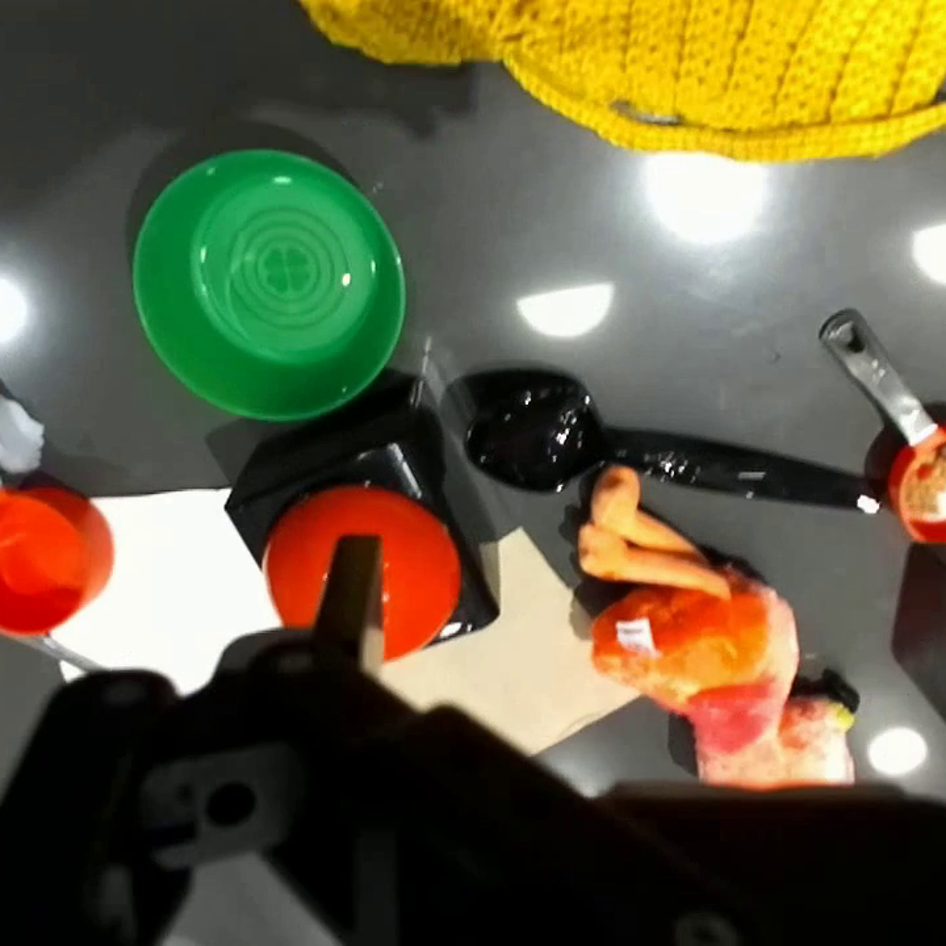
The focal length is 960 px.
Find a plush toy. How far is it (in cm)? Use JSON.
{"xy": [693, 639], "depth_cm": 47.1}
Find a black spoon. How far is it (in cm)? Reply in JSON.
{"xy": [540, 442], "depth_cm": 47.4}
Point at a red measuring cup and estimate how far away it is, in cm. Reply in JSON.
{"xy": [32, 540], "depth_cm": 52.5}
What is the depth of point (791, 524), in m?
0.515
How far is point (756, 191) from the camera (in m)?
0.446
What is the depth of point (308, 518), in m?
0.415
